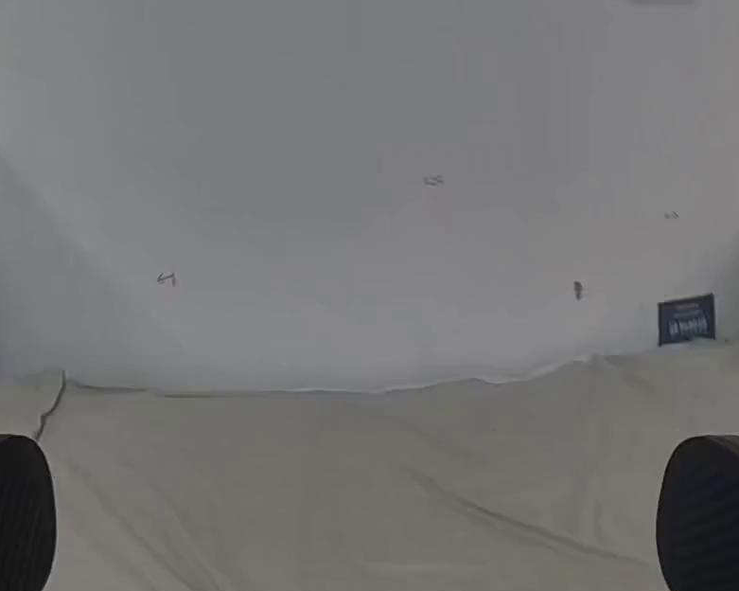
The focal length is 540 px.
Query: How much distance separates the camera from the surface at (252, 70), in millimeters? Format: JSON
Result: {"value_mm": 1175}
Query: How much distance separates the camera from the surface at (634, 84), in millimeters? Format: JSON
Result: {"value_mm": 1176}
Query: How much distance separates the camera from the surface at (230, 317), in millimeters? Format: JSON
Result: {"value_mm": 1258}
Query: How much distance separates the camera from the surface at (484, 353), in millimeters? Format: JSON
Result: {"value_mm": 1265}
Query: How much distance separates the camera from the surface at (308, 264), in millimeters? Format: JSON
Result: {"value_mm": 1239}
